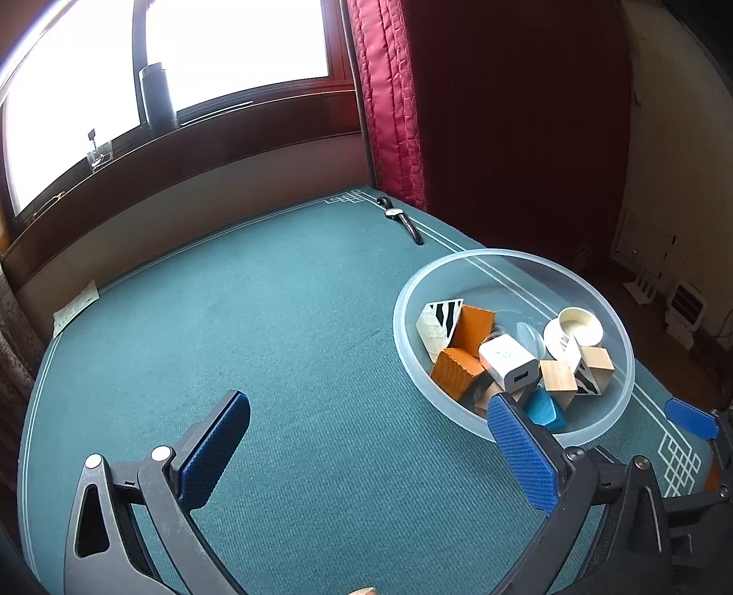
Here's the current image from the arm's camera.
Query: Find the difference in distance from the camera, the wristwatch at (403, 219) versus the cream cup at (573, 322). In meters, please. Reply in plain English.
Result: Around 0.183 m, I think.
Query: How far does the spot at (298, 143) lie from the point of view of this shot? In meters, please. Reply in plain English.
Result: The spot at (298, 143) sits about 0.524 m away.
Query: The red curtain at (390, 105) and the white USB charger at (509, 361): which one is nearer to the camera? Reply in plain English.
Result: The white USB charger.
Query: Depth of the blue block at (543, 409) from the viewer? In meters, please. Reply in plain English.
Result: I'd say 0.161 m.
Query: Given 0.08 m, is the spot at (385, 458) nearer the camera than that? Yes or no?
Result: No.
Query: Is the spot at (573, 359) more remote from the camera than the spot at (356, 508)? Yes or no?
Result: Yes.
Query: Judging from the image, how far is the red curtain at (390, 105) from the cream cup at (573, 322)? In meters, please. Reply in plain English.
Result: Straight line: 0.440 m.
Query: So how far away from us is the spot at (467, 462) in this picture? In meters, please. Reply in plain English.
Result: About 0.160 m.
